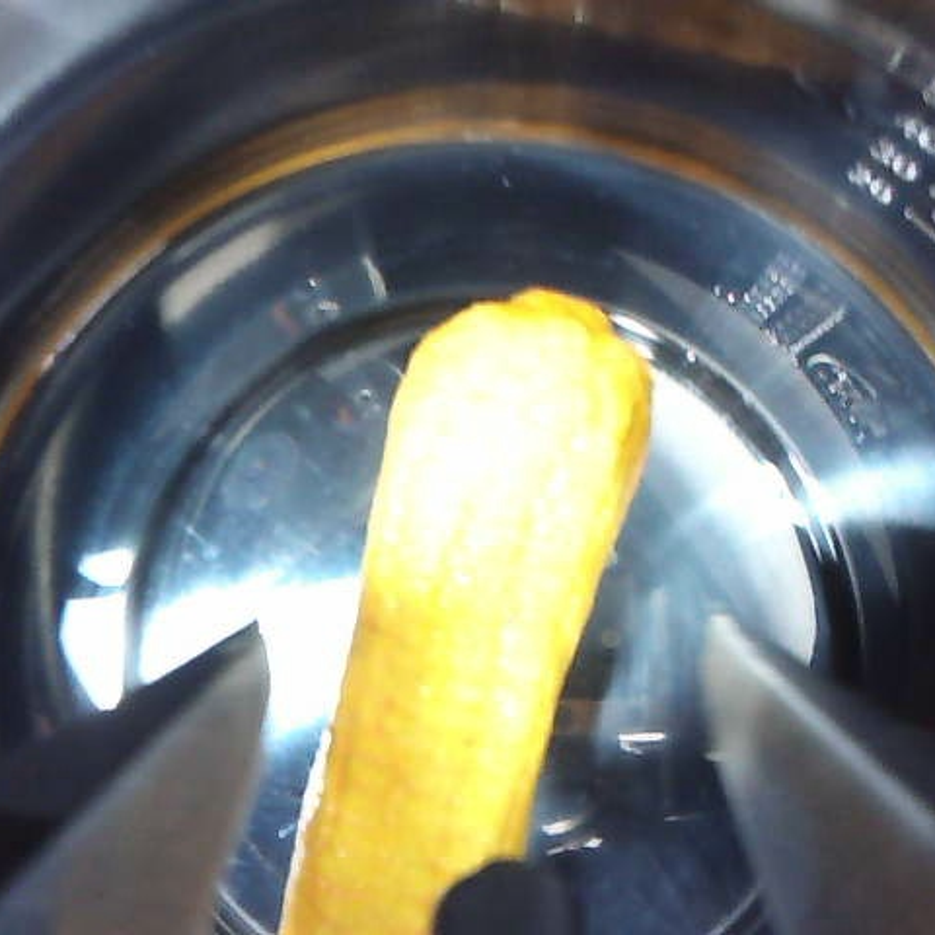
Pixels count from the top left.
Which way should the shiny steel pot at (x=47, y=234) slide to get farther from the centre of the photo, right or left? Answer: left
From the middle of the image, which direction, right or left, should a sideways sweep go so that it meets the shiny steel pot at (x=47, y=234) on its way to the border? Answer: left
